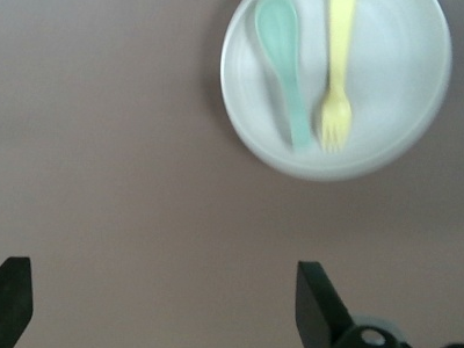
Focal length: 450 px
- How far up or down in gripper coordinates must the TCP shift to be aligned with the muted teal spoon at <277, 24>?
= up by 4.8 in
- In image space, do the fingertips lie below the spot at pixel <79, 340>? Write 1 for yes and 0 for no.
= 0
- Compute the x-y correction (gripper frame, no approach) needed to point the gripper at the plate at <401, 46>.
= right by 7.9 in, up by 4.1 in
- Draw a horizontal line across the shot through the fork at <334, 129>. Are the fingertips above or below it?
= below
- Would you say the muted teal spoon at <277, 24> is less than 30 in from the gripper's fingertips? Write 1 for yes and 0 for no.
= 1
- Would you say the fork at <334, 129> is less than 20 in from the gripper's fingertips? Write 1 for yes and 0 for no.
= 1
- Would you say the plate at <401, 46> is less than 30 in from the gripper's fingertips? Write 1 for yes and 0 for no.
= 1
